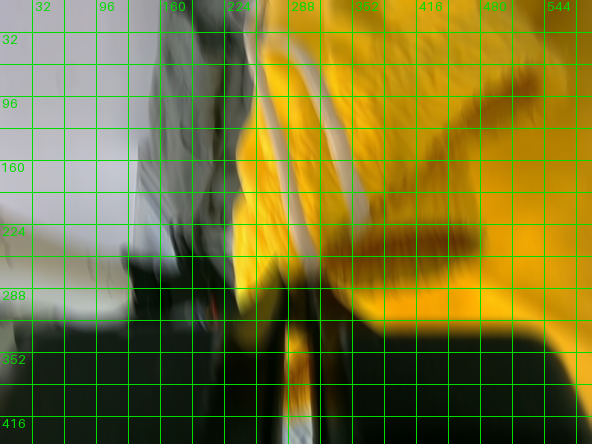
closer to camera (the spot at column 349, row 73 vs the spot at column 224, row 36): The spot at column 349, row 73.
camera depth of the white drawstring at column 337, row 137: 13 centimeters.
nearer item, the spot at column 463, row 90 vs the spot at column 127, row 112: The spot at column 463, row 90.
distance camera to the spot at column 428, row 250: 16 centimeters.
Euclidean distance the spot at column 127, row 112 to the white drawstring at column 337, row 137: 59 centimeters.
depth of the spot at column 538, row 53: 11 centimeters.
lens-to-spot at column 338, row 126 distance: 13 centimeters.
